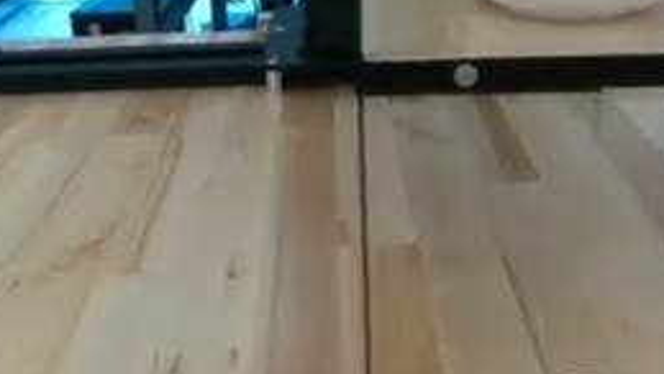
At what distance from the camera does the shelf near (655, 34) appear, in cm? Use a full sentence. From the viewpoint of this photo, the shelf near (655, 34) is 31.7 cm away.
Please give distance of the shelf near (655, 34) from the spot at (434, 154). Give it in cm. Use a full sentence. The segment joining the shelf near (655, 34) and the spot at (434, 154) has a length of 29.5 cm.
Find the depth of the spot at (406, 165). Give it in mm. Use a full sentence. Relative to the camera, the spot at (406, 165) sits at a depth of 588 mm.
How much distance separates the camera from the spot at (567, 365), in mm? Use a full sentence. The spot at (567, 365) lies at roughly 378 mm from the camera.
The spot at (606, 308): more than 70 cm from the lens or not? no
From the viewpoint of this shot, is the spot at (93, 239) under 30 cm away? no
